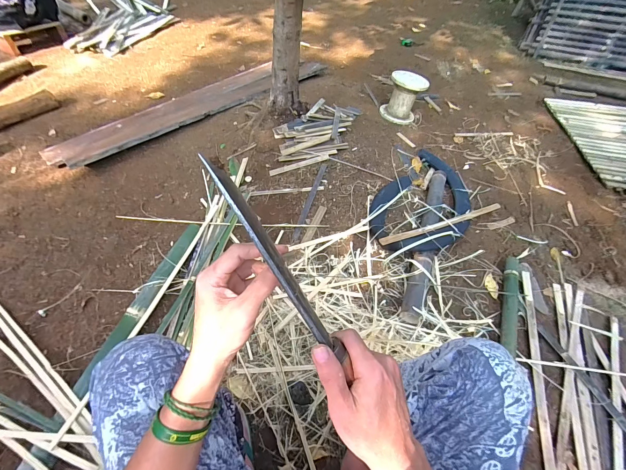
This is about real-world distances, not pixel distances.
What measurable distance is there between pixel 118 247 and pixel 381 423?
3.432ft

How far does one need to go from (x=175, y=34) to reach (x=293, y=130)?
5.650 ft

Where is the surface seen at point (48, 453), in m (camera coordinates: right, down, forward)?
(-0.555, 0.459, 0.612)

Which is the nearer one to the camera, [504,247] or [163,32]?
[504,247]

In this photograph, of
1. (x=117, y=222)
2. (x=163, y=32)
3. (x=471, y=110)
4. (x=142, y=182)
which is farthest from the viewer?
(x=163, y=32)

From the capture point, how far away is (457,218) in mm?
1148

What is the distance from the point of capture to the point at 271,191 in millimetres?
1154

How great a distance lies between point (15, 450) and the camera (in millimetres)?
619

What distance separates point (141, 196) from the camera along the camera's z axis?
1140 millimetres

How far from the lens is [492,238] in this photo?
3.812 feet

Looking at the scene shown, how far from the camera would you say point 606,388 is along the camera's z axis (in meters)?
0.814

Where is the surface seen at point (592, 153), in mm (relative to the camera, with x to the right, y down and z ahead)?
(1532, -445, 1598)

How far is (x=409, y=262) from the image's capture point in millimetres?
996

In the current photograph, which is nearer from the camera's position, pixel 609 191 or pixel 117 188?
pixel 117 188

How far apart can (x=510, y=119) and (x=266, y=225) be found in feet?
5.635

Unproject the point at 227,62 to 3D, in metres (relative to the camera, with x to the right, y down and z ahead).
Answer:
(-0.586, -1.174, 1.991)

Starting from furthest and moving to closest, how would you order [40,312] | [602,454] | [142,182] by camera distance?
[142,182] → [40,312] → [602,454]

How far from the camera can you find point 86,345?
0.797m

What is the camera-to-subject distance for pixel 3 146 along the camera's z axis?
1.275 m

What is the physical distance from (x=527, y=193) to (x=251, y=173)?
1.260 metres

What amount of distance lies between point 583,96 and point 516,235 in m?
1.689

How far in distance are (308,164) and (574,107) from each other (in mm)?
2014

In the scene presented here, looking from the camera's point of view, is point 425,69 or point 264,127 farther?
point 425,69
